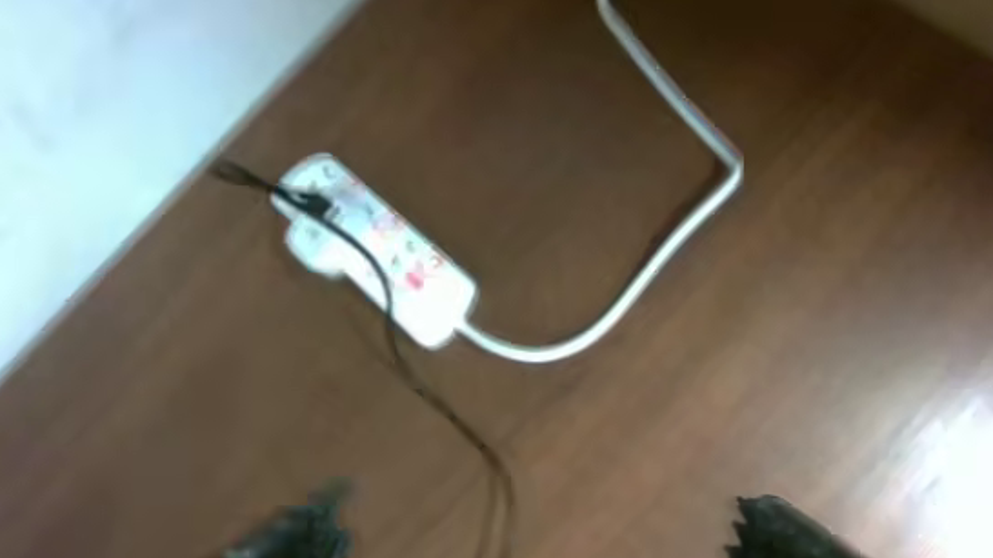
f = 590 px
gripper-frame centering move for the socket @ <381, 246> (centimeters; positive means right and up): -13.2, -8.7
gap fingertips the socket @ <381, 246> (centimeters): 43.0
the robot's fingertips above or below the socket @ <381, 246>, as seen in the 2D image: below
